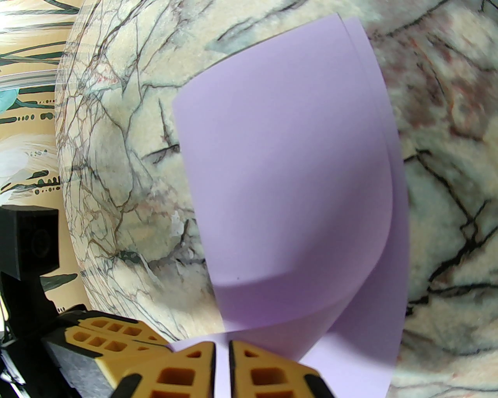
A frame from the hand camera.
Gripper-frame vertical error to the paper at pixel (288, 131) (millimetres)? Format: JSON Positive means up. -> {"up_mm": 66}
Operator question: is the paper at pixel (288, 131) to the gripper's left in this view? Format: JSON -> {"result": false}
